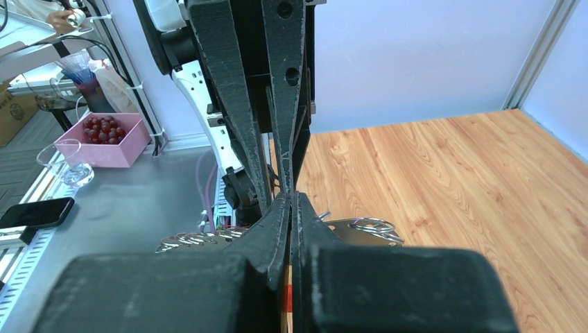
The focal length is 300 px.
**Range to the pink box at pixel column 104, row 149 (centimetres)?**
70.8 centimetres or so.

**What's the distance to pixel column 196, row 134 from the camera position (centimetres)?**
Roughly 82.0 centimetres.

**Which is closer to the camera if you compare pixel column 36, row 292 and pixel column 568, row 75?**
Pixel column 36, row 292 is the nearer one.

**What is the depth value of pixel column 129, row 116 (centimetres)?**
I'd estimate 80.1 centimetres.

